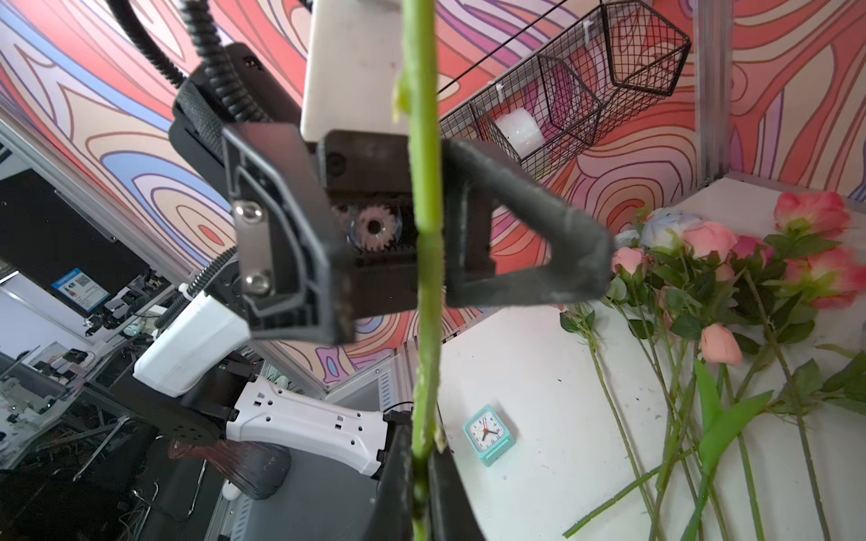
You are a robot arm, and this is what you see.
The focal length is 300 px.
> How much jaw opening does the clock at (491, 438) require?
I'd say 2.4 in.
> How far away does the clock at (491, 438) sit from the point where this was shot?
It's 18.6 in away.
